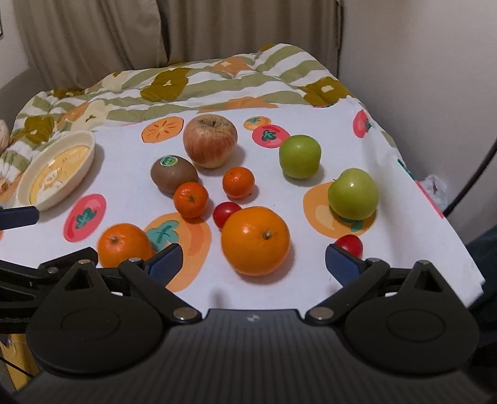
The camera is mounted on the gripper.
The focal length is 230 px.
How wide does the hand have to open to take the bigger orange? No need to be exact.
Answer: 6 cm
